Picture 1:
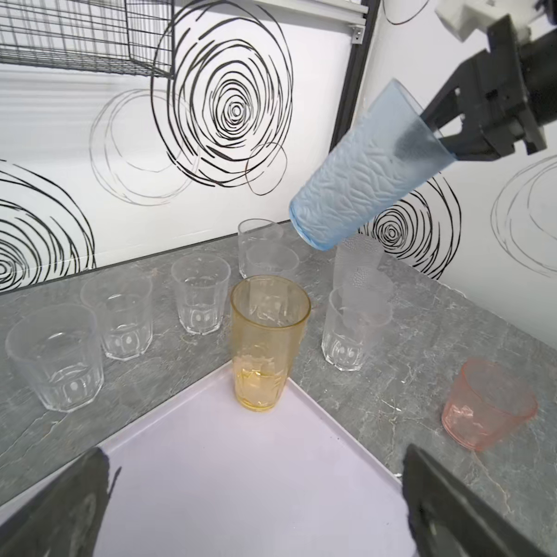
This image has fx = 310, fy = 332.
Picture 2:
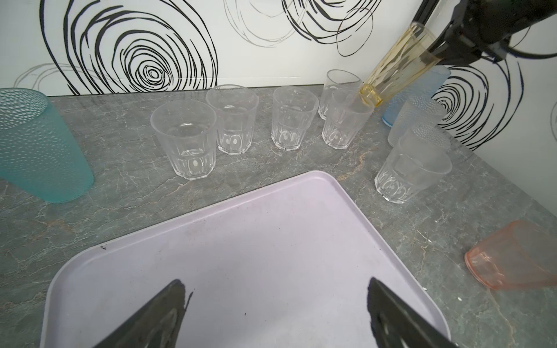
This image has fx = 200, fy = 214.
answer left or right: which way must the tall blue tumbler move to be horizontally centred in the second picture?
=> right
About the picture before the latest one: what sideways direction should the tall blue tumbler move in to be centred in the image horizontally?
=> left
